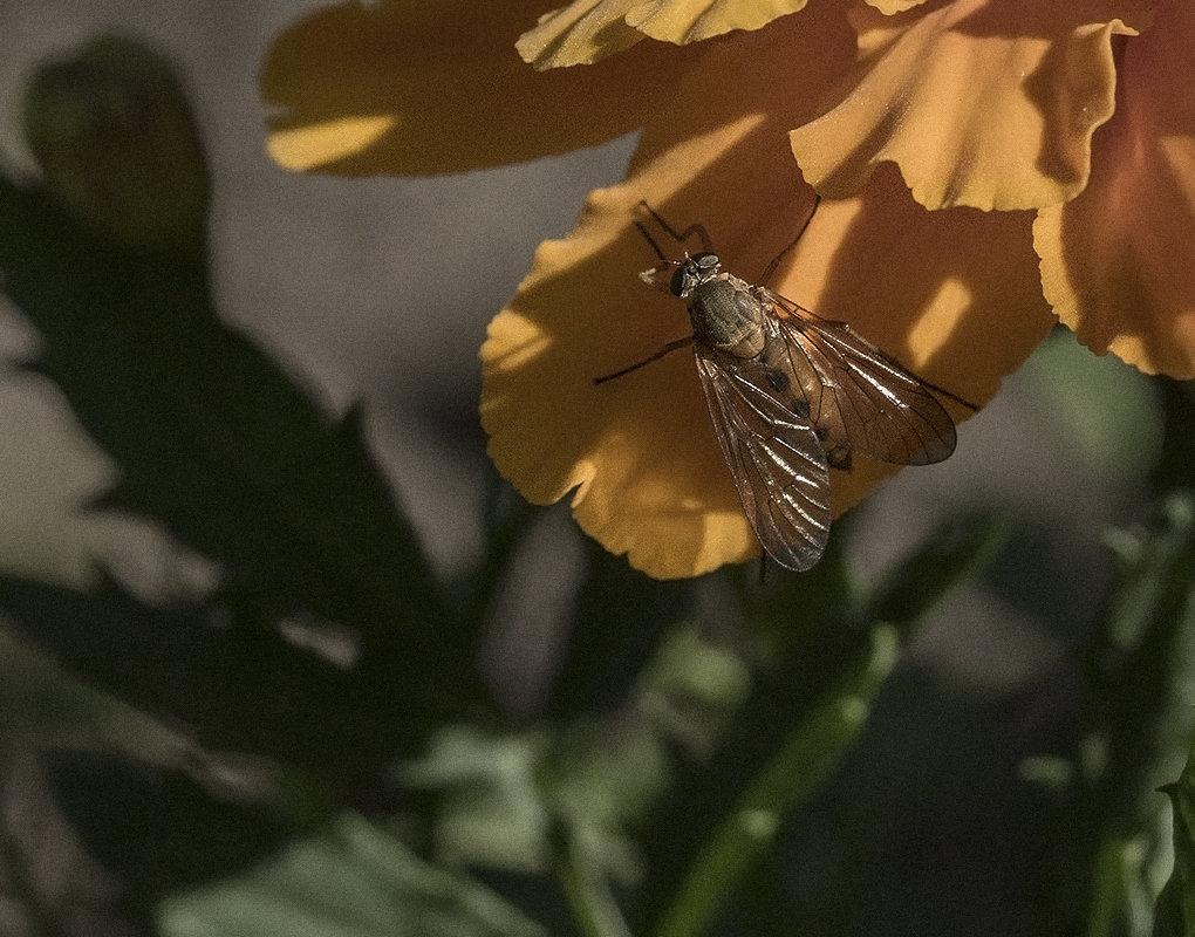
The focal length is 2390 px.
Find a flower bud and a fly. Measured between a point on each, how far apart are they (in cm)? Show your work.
Flower bud: at (120, 142), depth ≈ 9.6 cm
Fly: at (791, 397), depth ≈ 10.2 cm
Gap across the image ≈ 2.9 cm
Depth gap = 10.2 - 9.6 = 0.6 cm
Straight-line distance = sqrt(gap across the image^2 + depth gap^2) = sqrt(2.9^2 + 0.6^2) = 3.0 cm
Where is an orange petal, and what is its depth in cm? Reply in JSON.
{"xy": [750, 220], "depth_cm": 8.7}
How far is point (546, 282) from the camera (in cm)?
8.6
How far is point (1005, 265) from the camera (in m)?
0.085
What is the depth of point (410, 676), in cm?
10.3
